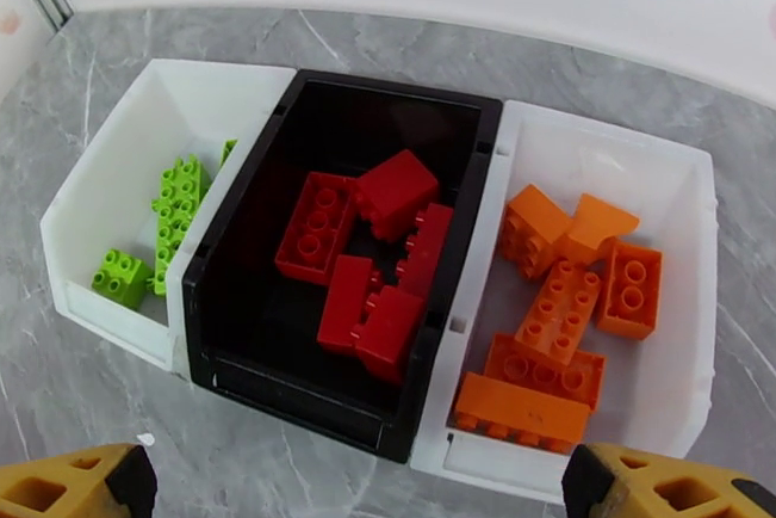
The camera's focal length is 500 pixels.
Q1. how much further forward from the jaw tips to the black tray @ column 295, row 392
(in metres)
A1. 0.108 m

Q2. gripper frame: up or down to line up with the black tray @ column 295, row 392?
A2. Down

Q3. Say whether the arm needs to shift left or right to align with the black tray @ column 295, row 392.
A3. Left

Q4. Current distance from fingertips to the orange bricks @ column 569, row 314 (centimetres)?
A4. 18.0 cm

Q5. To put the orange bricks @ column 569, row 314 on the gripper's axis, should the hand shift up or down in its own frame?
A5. Down

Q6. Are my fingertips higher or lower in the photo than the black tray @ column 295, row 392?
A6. Lower

